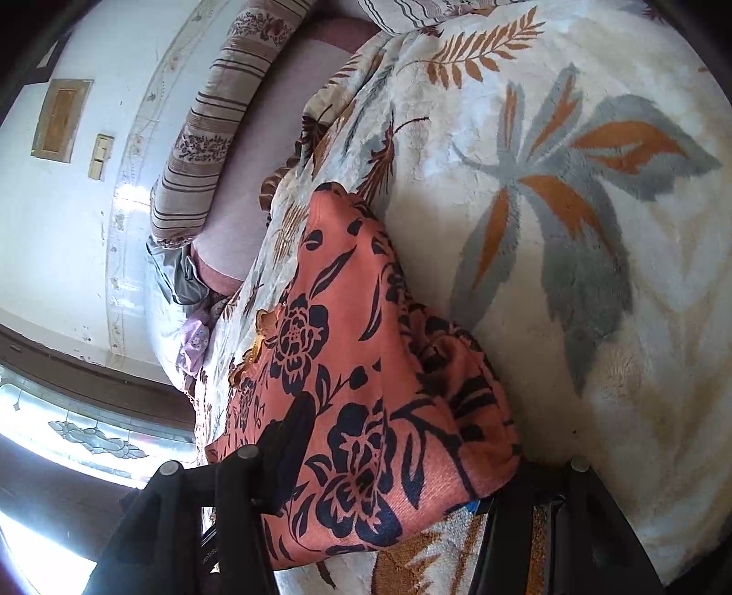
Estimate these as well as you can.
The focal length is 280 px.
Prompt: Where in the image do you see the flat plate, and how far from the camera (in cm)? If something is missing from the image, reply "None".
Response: None

Prompt: Point to the blanket. If something is missing from the image, reply "None".
Response: column 594, row 320

